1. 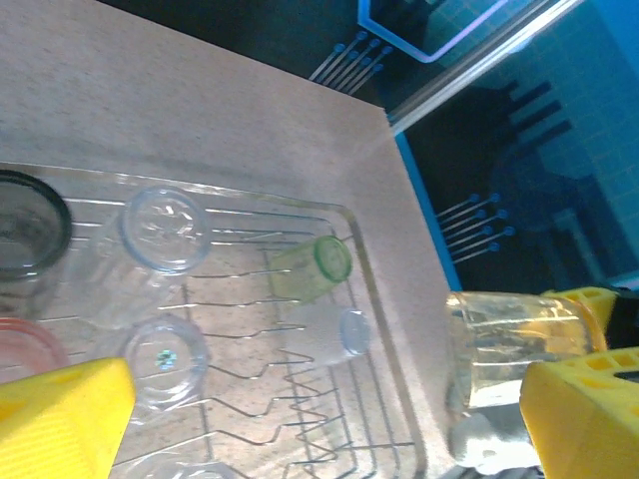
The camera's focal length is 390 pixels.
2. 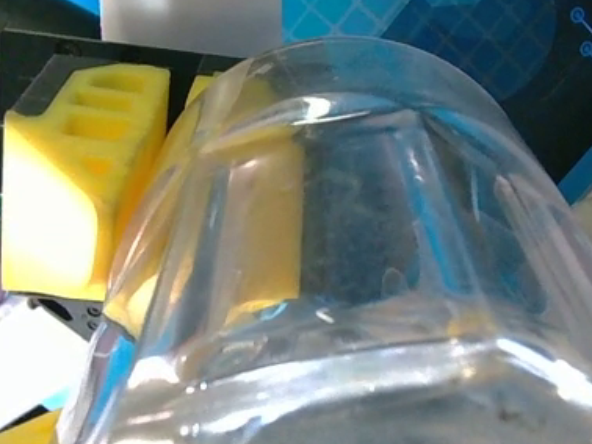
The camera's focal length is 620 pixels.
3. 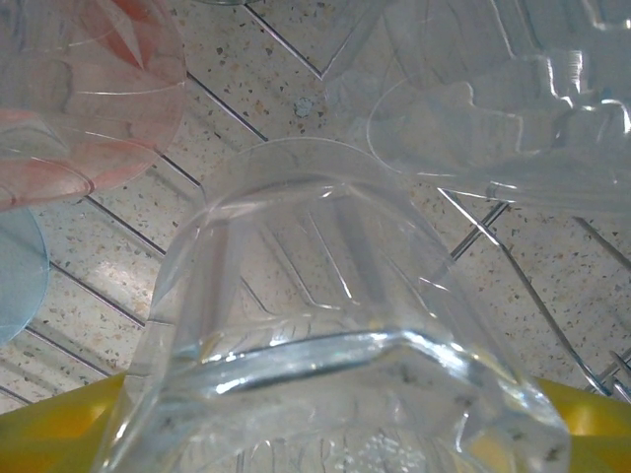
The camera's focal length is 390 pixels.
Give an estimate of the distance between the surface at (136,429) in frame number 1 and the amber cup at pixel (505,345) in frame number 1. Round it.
31 cm
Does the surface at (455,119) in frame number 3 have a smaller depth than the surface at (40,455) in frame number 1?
No
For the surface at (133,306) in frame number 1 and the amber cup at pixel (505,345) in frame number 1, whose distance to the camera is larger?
The surface at (133,306) in frame number 1
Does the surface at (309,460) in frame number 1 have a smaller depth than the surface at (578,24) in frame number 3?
No
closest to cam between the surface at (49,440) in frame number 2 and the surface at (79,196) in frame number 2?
The surface at (49,440) in frame number 2
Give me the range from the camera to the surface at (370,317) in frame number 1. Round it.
59 cm
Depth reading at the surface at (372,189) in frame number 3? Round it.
17 cm
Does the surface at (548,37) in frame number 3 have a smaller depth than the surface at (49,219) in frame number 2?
No
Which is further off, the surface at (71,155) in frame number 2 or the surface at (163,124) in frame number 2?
The surface at (163,124) in frame number 2
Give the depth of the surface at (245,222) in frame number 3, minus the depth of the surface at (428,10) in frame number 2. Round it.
-51 cm
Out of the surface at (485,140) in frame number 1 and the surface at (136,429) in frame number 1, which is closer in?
The surface at (136,429) in frame number 1
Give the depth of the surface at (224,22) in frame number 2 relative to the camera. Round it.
17 cm
